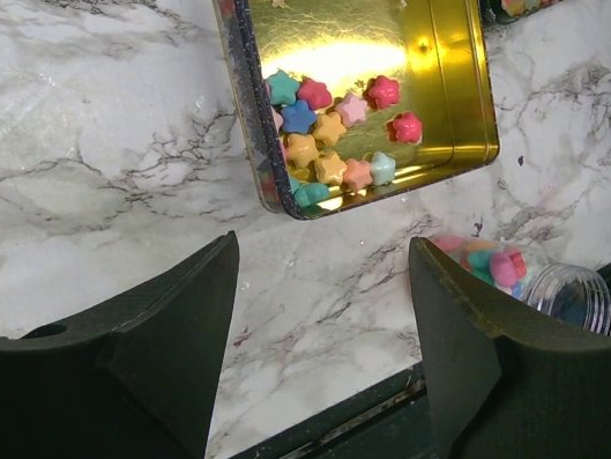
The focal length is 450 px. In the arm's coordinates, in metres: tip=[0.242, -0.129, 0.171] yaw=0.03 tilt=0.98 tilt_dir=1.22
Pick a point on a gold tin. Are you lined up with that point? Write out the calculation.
Gold tin: at (407, 27)
Going straight down, the gripper lands at: (213, 221)
Error right in the image ≈ 0.144 m
Error up in the image ≈ 0.145 m
Image right, in the arm's axes = (cos(yaw), sin(yaw)) = (cos(0.03), sin(0.03)) = (1.000, 0.030)
Image up, in the arm's axes = (-sin(yaw), cos(yaw)) = (-0.030, 1.000)
Move = error right × image right + error up × image up = 0.144 × (1.000, 0.030) + 0.145 × (-0.030, 1.000) = (0.140, 0.149) m
New position = tip + move = (0.242, -0.129) + (0.140, 0.149) = (0.382, 0.020) m
Length of the move = √(0.140² + 0.149²) = 0.204 m
Lined up (within 0.02 m)? 0.204 ≥ 0.02, so no
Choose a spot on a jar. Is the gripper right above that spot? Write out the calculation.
Jar: at (568, 293)
Going straight down, the gripper lands at: (213, 221)
Error right in the image ≈ 0.200 m
Error up in the image ≈ -0.047 m
Image right, in the arm's axes = (cos(yaw), sin(yaw)) = (cos(0.03), sin(0.03)) = (1.000, 0.030)
Image up, in the arm's axes = (-sin(yaw), cos(yaw)) = (-0.030, 1.000)
Move = error right × image right + error up × image up = 0.200 × (1.000, 0.030) + (-0.047) × (-0.030, 1.000) = (0.201, -0.041) m
New position = tip + move = (0.242, -0.129) + (0.201, -0.041) = (0.443, -0.170) m
Length of the move = √(0.201² + (-0.041)²) = 0.205 m
Lined up (within 0.02 m)? 0.205 ≥ 0.02, so no
